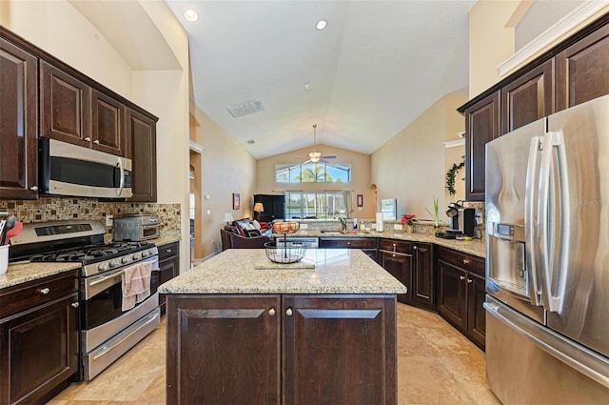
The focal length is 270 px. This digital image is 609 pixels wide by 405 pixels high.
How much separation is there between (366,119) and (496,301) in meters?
6.38

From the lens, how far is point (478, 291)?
236cm

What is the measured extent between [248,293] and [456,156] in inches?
217

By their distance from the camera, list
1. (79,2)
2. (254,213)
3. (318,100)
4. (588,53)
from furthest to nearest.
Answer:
(254,213) > (318,100) > (79,2) > (588,53)

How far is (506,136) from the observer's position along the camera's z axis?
5.23ft

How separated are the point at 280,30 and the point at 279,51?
47 centimetres

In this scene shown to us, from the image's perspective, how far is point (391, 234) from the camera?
149 inches

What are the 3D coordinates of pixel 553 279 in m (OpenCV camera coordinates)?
(1.17, 0.36, 1.26)

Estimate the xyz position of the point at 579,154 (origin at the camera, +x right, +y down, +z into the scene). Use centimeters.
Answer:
(121, -21, 118)

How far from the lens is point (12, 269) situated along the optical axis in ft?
5.72

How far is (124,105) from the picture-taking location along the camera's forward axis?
2.83 m

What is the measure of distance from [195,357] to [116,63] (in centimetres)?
350

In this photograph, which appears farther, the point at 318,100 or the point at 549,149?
the point at 318,100

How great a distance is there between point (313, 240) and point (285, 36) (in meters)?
2.83

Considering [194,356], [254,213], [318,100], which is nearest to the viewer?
[194,356]

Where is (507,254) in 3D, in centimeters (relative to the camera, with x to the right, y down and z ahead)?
(118, 30, 155)

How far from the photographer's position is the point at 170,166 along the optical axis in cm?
341

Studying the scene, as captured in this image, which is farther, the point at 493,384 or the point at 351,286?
the point at 493,384

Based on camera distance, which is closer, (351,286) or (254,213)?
(351,286)

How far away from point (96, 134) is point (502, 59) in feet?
13.2

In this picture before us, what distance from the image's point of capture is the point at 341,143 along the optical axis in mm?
10633

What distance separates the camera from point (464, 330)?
8.44 ft

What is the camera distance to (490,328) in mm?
1799
